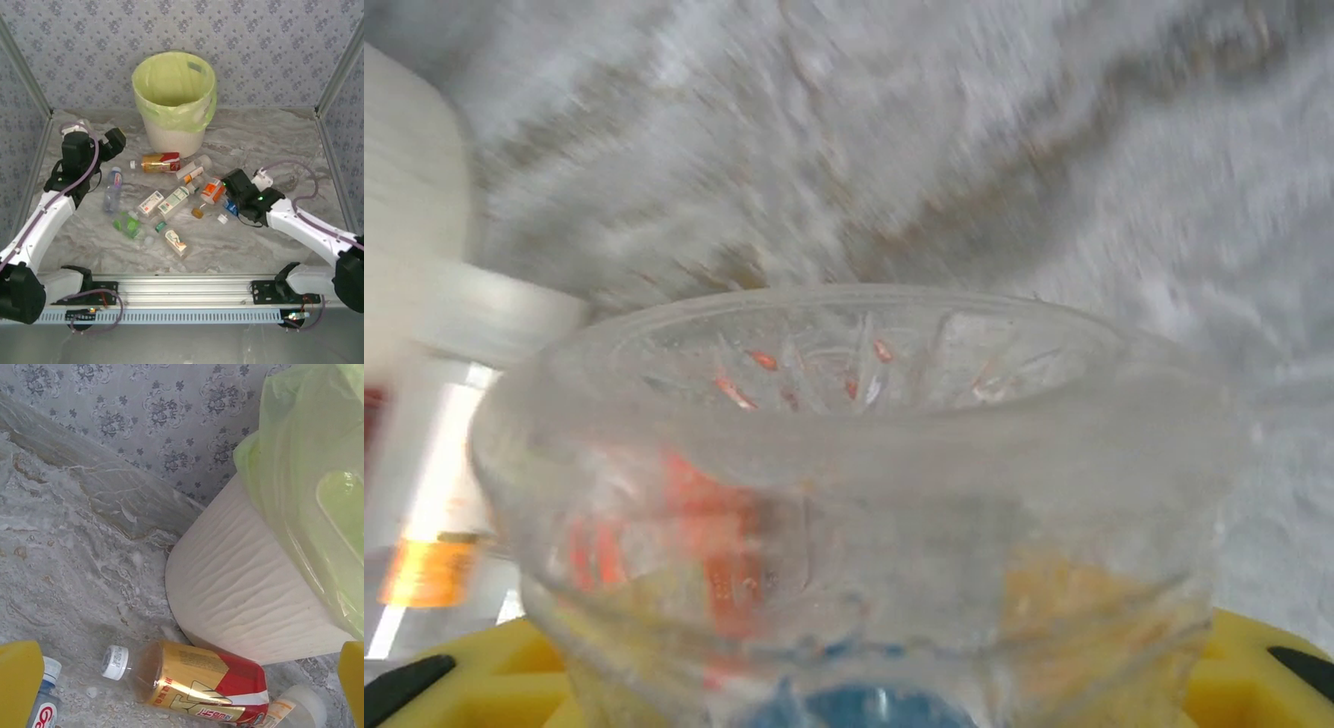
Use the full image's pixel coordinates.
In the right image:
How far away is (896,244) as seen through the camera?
8.53 inches

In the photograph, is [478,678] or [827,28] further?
[827,28]

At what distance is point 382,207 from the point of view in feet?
0.80

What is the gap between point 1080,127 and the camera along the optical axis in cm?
19.8

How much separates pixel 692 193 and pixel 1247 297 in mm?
208

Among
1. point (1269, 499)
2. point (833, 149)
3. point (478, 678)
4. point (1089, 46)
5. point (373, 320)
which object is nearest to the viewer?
point (478, 678)

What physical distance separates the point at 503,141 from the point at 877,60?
0.673ft

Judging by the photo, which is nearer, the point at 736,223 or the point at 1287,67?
the point at 1287,67

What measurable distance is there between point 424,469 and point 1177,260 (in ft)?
0.89

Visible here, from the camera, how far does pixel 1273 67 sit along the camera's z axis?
179 millimetres

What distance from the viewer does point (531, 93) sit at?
302 millimetres

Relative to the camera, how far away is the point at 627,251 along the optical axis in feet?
0.86

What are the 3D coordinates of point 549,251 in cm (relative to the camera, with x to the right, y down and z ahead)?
(-14.4, -5.4, 28.1)

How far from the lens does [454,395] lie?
0.22 metres

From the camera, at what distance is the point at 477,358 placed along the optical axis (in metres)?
0.22

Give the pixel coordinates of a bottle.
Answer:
(864, 486)

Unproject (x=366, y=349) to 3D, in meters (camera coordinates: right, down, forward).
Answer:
(-0.215, -0.007, 0.260)

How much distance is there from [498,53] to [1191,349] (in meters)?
0.36
